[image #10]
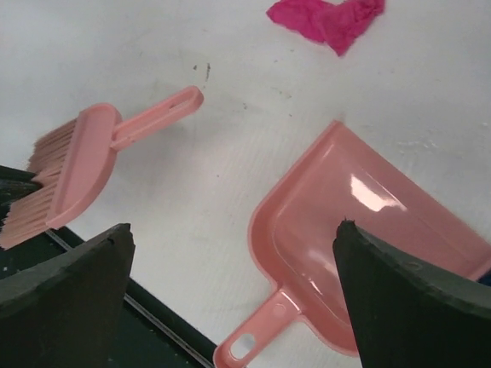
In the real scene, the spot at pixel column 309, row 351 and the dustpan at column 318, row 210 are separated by 11.6 centimetres, point to point.
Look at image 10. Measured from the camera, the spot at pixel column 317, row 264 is 29.6 centimetres away.
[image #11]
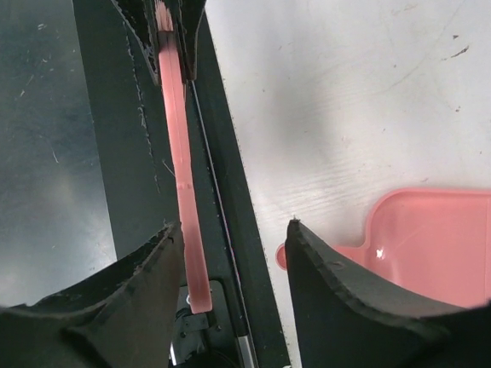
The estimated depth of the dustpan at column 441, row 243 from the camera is 34.0 centimetres.
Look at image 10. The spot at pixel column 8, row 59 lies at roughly 51.5 centimetres from the camera.
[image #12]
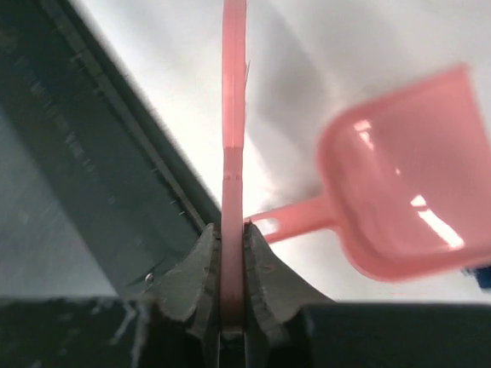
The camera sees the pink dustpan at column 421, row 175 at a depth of 28.9 centimetres.
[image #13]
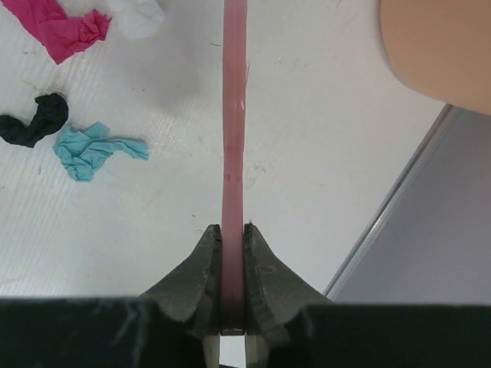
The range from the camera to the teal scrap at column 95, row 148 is 32.6 centimetres.
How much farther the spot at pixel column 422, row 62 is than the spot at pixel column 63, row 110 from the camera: 5.3 centimetres.
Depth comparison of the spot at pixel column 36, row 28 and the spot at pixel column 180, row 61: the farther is the spot at pixel column 180, row 61.
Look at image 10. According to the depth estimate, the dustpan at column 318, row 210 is 29.7 centimetres from the camera.
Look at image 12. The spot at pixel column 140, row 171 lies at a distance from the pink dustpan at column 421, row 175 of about 26.3 centimetres.
